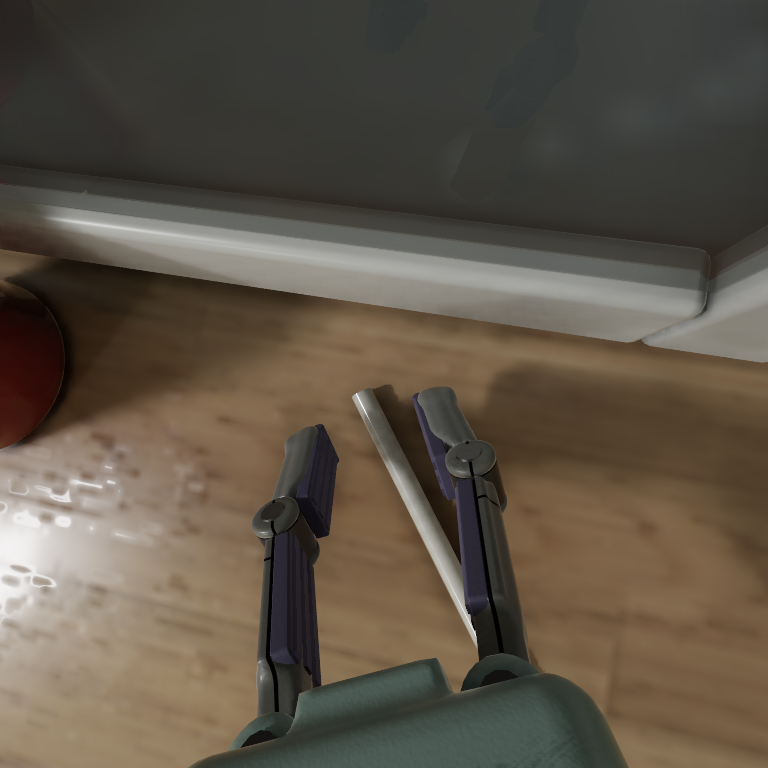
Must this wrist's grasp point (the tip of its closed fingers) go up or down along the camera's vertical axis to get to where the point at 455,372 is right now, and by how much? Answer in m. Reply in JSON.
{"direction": "up", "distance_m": 0.025}

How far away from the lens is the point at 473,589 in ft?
0.233

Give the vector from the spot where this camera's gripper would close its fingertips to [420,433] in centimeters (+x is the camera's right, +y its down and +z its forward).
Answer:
(1.6, -0.3, 3.2)

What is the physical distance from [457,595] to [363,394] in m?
0.076

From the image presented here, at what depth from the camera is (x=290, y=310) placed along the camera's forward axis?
0.558 ft

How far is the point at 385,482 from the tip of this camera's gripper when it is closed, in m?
0.035

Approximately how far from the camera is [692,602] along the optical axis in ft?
0.472

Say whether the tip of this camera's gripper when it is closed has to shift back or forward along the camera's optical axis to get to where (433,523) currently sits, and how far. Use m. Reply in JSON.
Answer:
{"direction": "forward", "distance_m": 0.021}

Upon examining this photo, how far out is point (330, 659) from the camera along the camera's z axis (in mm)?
156

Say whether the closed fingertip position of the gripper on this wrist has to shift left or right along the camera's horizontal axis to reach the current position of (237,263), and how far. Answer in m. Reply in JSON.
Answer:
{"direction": "left", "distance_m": 0.042}

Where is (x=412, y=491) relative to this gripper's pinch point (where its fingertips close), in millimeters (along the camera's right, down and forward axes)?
(12, 17, 22)

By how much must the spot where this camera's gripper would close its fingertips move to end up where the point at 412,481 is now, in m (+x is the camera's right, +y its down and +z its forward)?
(0.012, 0.013, 0.023)

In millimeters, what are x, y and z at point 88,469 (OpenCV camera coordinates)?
(-120, 35, 174)

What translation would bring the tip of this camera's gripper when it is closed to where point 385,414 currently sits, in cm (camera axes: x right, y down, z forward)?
(0.3, -1.0, 3.4)

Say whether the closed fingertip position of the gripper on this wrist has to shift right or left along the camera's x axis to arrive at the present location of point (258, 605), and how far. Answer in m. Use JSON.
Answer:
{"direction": "left", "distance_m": 0.045}

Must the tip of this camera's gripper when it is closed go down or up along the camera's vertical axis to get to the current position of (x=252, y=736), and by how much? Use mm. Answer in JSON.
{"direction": "down", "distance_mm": 28}

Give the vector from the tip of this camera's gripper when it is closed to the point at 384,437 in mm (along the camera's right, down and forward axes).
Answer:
(3, -2, 25)

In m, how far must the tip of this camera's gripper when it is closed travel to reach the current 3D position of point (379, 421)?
0.028
